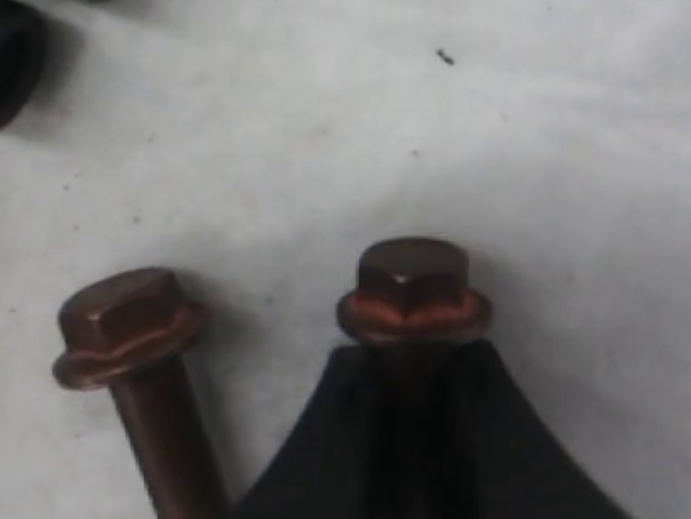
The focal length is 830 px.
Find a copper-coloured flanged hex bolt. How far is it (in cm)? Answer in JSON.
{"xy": [127, 328], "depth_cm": 10.3}
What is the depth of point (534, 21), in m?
0.108
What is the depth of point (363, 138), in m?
0.111
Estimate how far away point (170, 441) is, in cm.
10.9
